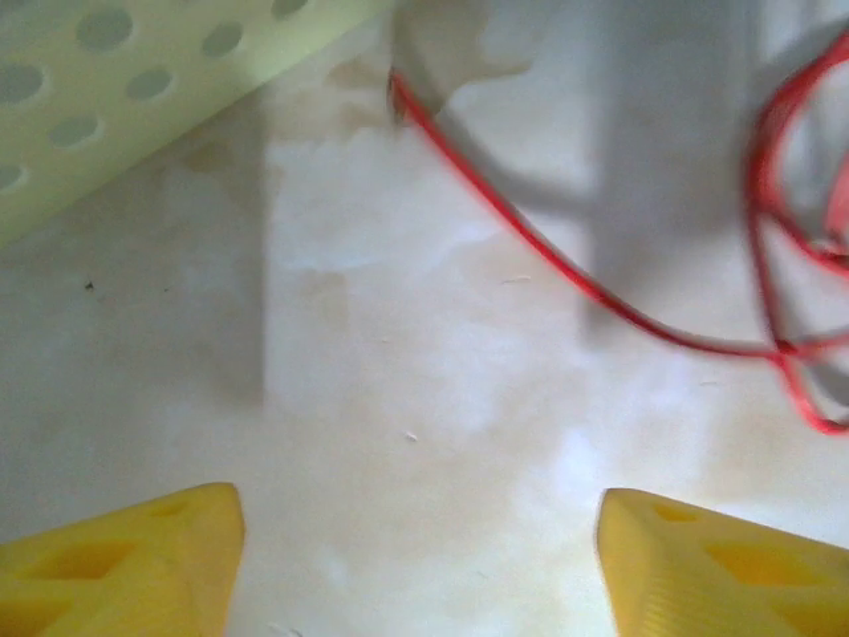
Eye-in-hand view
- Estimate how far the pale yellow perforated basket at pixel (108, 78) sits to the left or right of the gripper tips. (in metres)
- left by 0.048 m
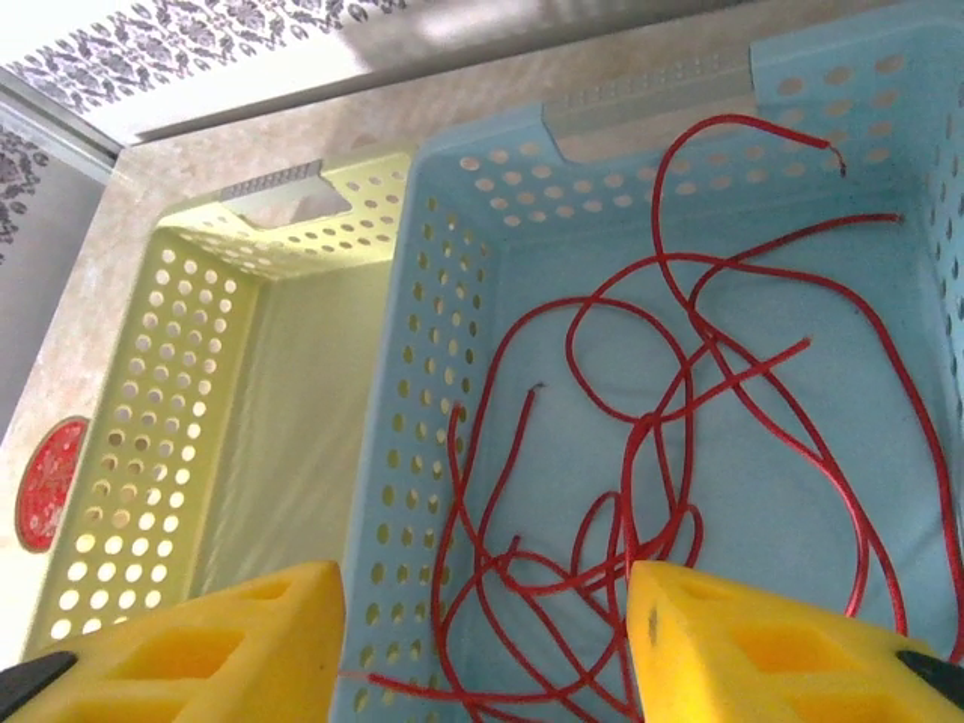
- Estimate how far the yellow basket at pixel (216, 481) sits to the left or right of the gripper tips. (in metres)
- left by 0.175 m
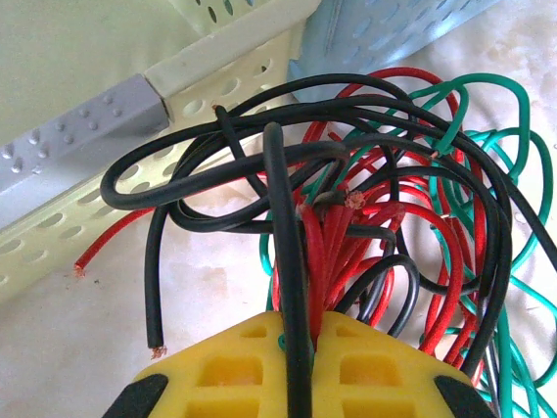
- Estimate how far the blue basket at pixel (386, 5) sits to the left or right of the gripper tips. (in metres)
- right by 0.033 m
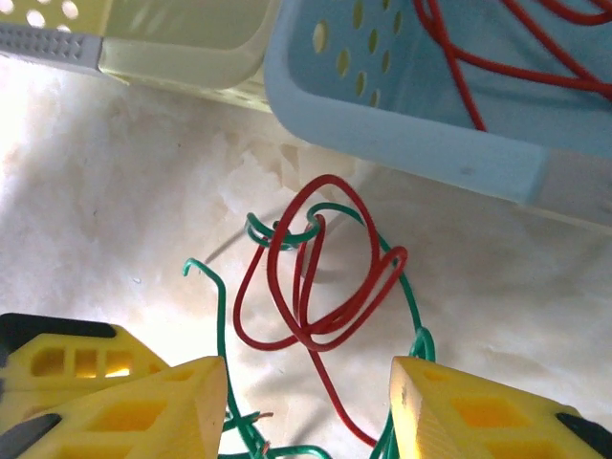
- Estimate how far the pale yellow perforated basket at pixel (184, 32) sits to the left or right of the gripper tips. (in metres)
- left by 0.070 m
